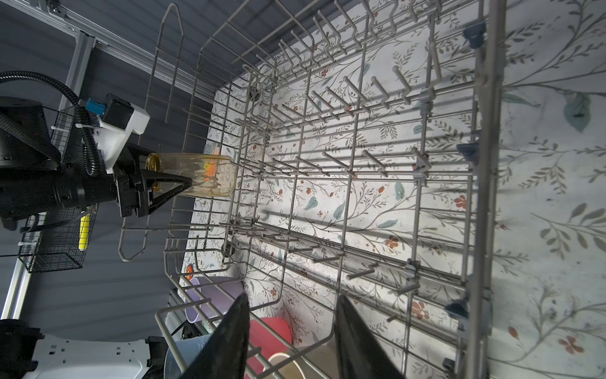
Depth estimate for pixel (509, 48), please. [cm]
Answer: around 23.0 centimetres
Depth estimate for pixel (522, 155), please. [cm]
Answer: around 21.0 centimetres
Depth estimate for pixel (512, 134), please. [cm]
Answer: around 21.7 centimetres
Depth estimate for pixel (541, 276), please. [cm]
Answer: around 18.8 centimetres
Depth estimate for pixel (204, 189), please. [cm]
Answer: around 40.7 centimetres
